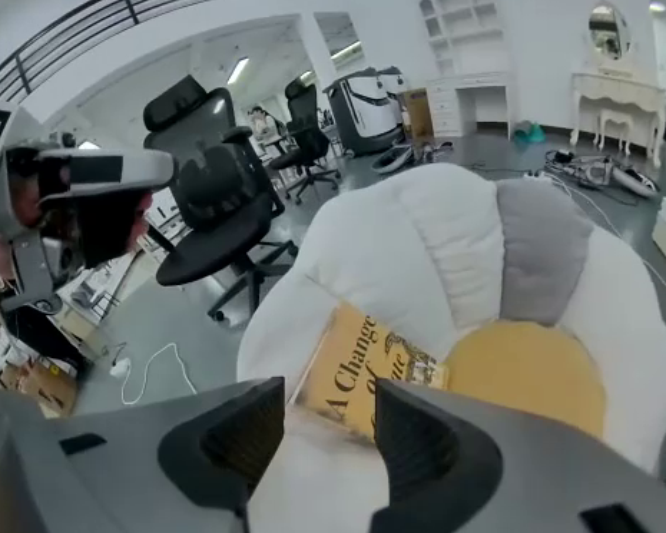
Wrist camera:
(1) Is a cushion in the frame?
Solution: yes
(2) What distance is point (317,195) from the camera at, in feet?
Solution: 6.9 feet
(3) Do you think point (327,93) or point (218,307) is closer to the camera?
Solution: point (218,307)
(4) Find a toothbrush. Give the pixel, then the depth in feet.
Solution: I can't answer that: there isn't a toothbrush in the photo.
